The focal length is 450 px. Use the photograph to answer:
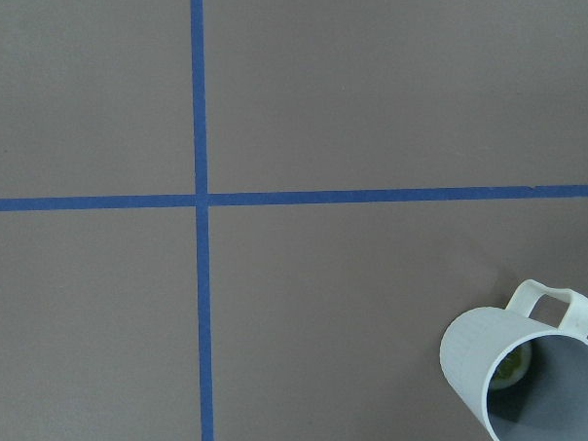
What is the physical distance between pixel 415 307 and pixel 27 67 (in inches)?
14.55

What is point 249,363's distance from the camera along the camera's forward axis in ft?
1.20

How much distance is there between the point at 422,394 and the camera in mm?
365

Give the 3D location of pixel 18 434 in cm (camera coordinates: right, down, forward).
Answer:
(-22.5, 17.6, 36.9)

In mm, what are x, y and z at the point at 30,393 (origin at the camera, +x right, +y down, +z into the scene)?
(-215, 142, 369)

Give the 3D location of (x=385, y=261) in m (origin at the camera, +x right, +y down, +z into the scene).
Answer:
(0.074, 0.033, 0.366)

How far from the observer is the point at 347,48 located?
366 millimetres

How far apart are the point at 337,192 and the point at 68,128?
223mm

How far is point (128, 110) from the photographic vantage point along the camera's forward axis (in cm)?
36.9

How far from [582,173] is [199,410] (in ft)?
1.20

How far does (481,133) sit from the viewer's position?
0.36 m

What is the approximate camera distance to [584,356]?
28.7cm

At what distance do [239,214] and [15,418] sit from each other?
0.816ft

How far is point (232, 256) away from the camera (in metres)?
0.37

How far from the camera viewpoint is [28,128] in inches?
14.55

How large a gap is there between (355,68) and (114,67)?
0.20 metres

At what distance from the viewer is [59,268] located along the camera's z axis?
369 millimetres

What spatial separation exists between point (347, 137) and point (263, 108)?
2.82 inches
